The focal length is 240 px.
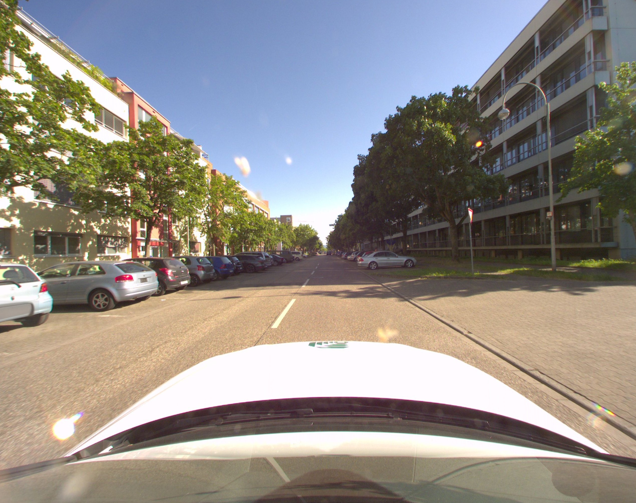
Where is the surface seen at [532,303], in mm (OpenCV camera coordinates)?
(5237, 1265, 5794)

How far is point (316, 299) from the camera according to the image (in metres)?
7.87

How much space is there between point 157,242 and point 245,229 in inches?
478

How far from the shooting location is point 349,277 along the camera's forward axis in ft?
47.9

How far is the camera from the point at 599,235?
15075 millimetres

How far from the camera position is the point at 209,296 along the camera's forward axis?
9371 mm

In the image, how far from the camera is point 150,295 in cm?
884

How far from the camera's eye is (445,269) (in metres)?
14.5

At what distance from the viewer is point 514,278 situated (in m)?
9.43

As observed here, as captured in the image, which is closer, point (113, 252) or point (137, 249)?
point (113, 252)

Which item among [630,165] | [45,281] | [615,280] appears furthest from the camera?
[630,165]

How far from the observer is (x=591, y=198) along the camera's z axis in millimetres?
15394

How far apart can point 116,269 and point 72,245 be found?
16.4 metres

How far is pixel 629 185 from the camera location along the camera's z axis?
9.92 metres

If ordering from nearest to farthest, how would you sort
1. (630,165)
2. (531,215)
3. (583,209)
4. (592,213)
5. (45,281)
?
(45,281), (630,165), (592,213), (583,209), (531,215)

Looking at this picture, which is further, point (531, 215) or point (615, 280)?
point (531, 215)

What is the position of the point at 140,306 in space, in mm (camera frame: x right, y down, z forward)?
(-5491, 1685, 7745)

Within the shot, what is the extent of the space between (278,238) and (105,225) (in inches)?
1531

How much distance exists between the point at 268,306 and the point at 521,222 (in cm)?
2650

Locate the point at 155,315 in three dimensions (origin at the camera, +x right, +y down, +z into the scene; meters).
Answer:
(-4.28, 1.66, 6.58)

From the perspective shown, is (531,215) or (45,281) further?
(531,215)

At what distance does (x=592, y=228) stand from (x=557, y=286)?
13.4m

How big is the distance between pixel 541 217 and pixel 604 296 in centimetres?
1755
